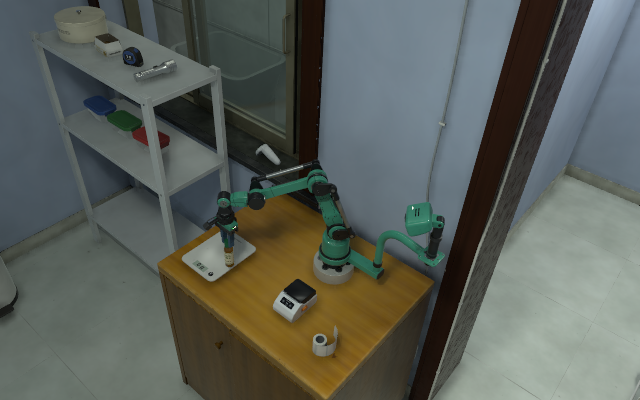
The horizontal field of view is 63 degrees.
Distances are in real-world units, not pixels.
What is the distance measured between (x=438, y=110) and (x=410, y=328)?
31.37 inches

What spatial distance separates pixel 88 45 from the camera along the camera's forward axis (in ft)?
7.149

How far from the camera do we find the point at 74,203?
3001 millimetres

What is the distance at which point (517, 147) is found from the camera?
4.815 ft

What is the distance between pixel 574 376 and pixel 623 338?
399 mm

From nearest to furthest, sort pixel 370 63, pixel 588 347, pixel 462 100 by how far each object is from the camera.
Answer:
pixel 462 100 → pixel 370 63 → pixel 588 347

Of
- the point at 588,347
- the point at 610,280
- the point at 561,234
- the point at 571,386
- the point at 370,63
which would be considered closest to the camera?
the point at 370,63

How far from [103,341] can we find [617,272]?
9.063 feet

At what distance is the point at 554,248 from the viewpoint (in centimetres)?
310.0

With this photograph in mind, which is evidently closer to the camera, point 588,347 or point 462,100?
point 462,100

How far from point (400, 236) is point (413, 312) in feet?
1.214

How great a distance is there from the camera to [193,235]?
274.5 cm

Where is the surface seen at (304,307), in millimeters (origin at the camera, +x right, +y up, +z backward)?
(-49, -343, -1674)

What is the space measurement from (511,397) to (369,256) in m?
1.043

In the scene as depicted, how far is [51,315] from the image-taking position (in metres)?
2.576

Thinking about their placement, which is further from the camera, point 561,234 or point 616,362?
point 561,234

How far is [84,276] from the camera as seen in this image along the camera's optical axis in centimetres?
277.8

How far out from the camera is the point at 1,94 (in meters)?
2.427

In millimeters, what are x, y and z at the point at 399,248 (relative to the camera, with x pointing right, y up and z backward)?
(289, -176, -1906)

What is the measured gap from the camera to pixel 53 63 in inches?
100.41

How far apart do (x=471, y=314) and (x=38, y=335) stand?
1987mm

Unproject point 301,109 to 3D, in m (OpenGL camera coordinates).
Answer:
(-0.067, 0.326, -1.888)

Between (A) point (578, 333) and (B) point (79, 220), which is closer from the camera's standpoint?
(A) point (578, 333)
